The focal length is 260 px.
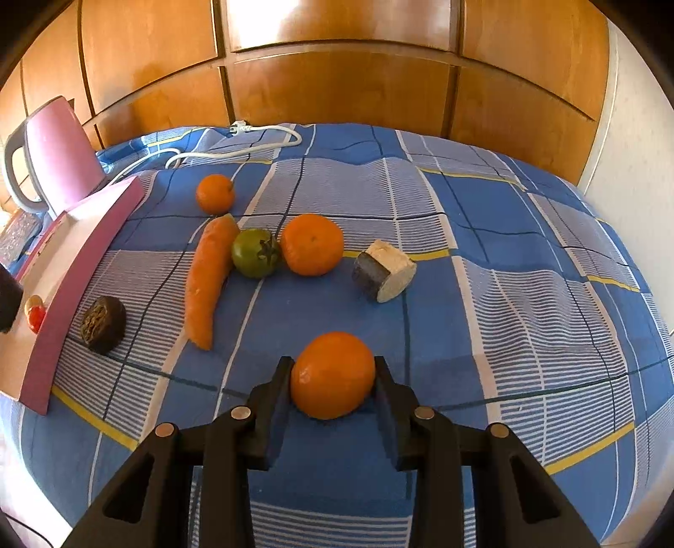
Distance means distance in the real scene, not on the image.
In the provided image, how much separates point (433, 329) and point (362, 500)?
0.10 meters

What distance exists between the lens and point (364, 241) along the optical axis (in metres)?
0.19

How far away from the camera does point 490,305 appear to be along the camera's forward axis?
0.15 meters

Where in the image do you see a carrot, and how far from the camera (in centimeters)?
(209, 278), 14.6 centimeters

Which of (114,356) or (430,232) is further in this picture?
(430,232)

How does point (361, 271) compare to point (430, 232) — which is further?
point (430, 232)

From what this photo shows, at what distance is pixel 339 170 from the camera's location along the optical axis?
25.8cm

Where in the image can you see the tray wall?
[84,261]

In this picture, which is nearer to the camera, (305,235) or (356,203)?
(305,235)

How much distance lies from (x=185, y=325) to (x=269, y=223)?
0.11 m

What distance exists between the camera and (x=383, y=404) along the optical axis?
0.09 m

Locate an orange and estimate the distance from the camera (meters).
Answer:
(332,374), 0.096 meters

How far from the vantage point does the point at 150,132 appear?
0.36 meters

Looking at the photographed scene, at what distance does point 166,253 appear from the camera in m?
0.19

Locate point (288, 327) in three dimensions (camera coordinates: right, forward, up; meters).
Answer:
(-0.024, 0.143, -0.019)

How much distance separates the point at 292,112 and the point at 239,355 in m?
0.42

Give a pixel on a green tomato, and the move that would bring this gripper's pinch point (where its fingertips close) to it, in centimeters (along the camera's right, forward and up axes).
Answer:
(255,252), offset (-4.7, 2.1, 6.1)

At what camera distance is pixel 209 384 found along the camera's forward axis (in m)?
0.12

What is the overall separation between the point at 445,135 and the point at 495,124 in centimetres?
10.6

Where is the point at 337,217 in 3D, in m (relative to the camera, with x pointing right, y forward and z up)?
(0.005, 0.209, 0.063)

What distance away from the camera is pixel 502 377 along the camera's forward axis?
0.11 m
